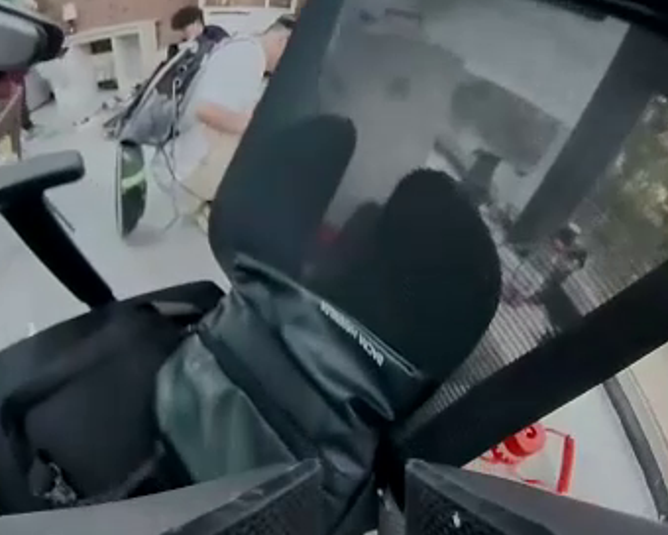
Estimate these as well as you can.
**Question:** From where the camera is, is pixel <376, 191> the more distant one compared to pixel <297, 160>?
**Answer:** Nope

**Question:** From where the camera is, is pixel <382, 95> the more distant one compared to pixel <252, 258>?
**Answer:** Nope

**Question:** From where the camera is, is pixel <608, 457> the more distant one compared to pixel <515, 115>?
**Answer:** Yep

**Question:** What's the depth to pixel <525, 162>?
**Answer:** 16.8 cm

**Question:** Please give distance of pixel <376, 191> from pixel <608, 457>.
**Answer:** 71.4 cm

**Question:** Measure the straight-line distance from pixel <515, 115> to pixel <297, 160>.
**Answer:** 19.5 cm

